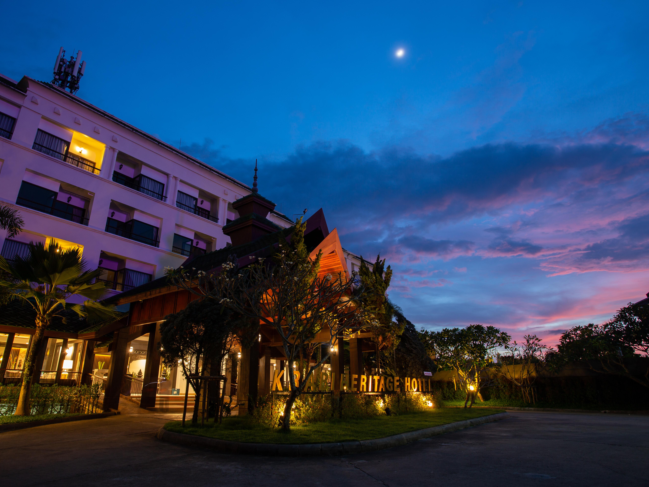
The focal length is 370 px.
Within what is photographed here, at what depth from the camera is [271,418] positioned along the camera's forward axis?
33.1 ft

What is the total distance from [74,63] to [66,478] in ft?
122

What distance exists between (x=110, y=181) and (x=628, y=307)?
3533 cm

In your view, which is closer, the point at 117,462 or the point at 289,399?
the point at 117,462

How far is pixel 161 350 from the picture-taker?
35.0 feet

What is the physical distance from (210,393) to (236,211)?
19667 mm

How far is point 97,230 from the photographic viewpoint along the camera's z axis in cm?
2620

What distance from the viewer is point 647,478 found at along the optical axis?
543 cm

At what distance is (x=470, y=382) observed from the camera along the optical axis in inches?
949

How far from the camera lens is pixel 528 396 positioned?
24858mm

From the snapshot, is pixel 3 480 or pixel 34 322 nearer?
pixel 3 480

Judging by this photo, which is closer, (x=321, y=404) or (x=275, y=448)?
(x=275, y=448)

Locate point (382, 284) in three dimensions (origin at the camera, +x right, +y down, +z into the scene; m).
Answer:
(2.69, 1.90, 17.53)

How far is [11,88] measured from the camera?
2371 centimetres

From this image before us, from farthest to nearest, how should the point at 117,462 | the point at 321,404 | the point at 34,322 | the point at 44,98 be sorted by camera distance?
the point at 44,98 → the point at 34,322 → the point at 321,404 → the point at 117,462

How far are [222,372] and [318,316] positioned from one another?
524cm

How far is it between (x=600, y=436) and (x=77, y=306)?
16.6 m

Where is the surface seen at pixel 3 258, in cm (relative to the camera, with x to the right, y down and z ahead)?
(-1126, 52, 1257)

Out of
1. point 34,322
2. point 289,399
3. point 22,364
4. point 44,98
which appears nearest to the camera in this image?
point 289,399

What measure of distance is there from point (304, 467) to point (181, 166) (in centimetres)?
3200

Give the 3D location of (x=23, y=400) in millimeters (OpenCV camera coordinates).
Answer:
(-9831, 5139, 11724)

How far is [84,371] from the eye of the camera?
17954mm

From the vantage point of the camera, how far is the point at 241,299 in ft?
34.1
